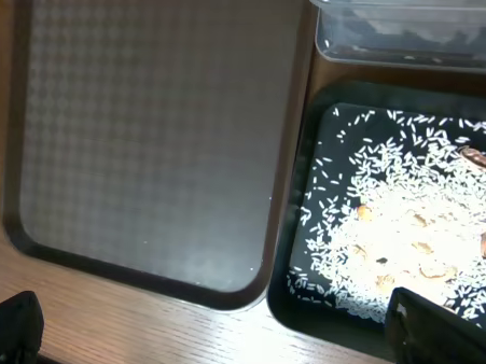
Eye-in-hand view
Input: After a 32 cm push forward along its pointing axis, is the end effector still shy of the black tray located at <163, 246>? Write 1 for yes and 0 for no.
Output: 0
Input: The black tray located at <163, 246> sits on which side of the fingers, left or right?
Output: Relative to my fingers, the black tray located at <163, 246> is on my left.
